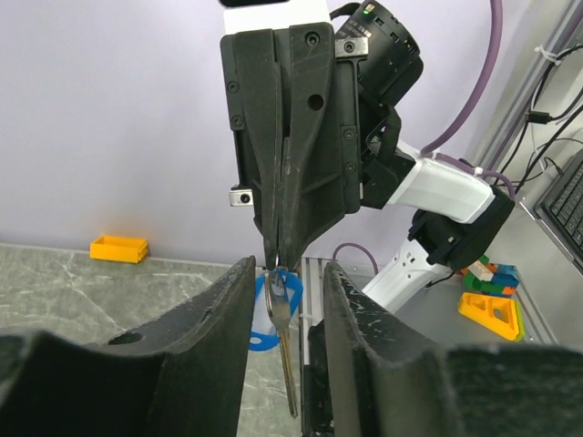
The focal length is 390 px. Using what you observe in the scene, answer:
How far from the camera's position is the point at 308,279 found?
0.889 m

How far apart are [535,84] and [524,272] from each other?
0.825m

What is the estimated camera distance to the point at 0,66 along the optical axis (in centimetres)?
63.4

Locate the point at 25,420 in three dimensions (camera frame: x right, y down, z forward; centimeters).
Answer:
(-2.1, 1.6, 3.2)

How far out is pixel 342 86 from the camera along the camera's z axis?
20.8 centimetres

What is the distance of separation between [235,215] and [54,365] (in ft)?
2.677

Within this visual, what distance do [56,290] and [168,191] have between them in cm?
28.8

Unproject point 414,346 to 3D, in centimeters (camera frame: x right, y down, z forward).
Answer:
(2.3, 2.4, 7.3)

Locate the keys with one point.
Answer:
(284, 346)

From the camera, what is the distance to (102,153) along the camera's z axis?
0.741m

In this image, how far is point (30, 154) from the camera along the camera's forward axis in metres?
0.739

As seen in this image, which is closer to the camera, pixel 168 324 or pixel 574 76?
pixel 168 324

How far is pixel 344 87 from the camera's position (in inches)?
8.21

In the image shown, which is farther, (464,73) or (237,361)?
(464,73)

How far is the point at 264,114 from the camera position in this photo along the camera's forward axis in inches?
7.44

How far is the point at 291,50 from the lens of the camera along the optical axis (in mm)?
192

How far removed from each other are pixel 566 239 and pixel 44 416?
0.698 meters

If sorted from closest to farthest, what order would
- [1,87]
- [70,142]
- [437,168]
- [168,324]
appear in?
1. [168,324]
2. [437,168]
3. [1,87]
4. [70,142]
